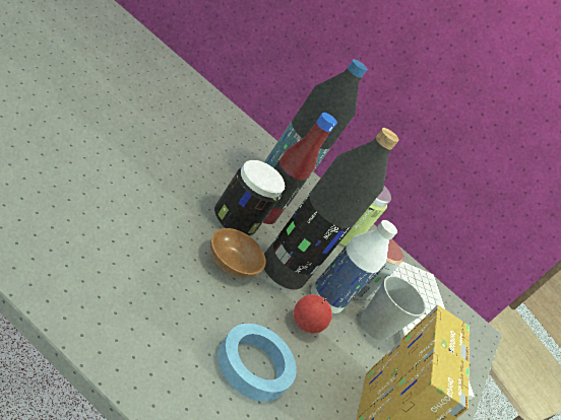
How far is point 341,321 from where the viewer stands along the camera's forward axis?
1085 millimetres

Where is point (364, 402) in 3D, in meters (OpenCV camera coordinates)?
(0.125, 0.287, 0.946)

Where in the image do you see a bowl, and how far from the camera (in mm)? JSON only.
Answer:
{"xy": [237, 253], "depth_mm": 1062}

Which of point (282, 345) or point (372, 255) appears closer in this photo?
point (282, 345)

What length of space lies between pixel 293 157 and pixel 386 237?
218 mm

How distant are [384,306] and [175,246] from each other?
1.177ft

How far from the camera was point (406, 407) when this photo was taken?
0.809 meters

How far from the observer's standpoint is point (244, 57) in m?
1.649

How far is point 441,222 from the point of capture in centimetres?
154.7

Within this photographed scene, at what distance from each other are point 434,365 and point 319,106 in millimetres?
501

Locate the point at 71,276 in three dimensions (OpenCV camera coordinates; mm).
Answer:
(-279, 89, 849)

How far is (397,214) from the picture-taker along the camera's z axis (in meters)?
1.592

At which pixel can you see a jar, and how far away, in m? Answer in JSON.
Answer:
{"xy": [249, 197], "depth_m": 1.053}

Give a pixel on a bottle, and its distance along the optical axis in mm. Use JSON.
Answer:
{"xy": [354, 267], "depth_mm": 1028}

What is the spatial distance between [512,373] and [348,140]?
1.092 m

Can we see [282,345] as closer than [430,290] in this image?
Yes

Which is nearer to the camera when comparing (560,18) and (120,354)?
(120,354)

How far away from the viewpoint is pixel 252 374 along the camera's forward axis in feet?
2.815

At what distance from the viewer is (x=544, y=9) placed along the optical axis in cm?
130.6

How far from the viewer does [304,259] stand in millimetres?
1030
